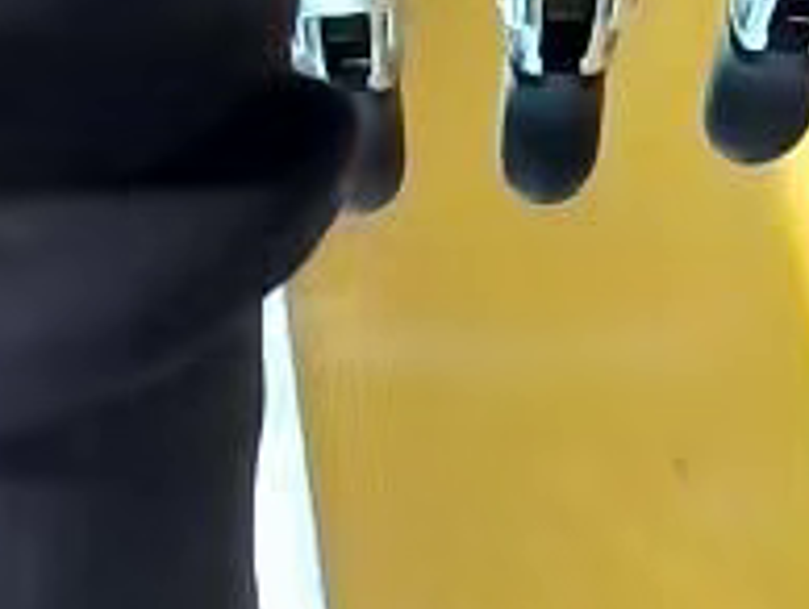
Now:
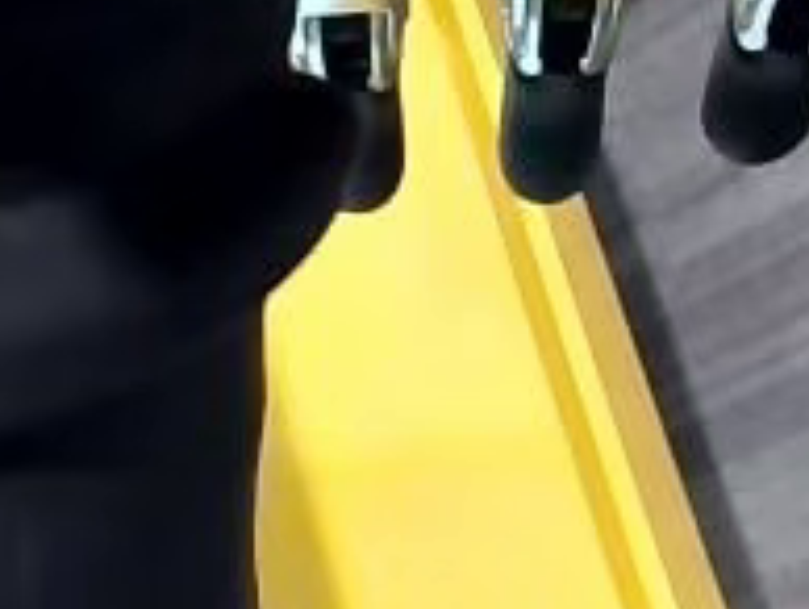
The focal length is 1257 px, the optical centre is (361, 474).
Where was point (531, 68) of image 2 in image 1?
on the gripper
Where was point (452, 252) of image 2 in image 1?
out of view
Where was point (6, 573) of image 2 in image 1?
on the gripper
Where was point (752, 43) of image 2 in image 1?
on the gripper
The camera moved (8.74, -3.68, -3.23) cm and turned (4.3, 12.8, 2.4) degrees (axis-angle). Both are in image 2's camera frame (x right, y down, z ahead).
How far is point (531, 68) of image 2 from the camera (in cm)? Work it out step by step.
In image 1: it moves with the camera, so can't triangulate
Depth ≈ 17.3 cm
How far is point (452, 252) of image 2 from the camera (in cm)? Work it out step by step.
In image 1: out of view, so can't triangulate
Depth ≈ 53.0 cm
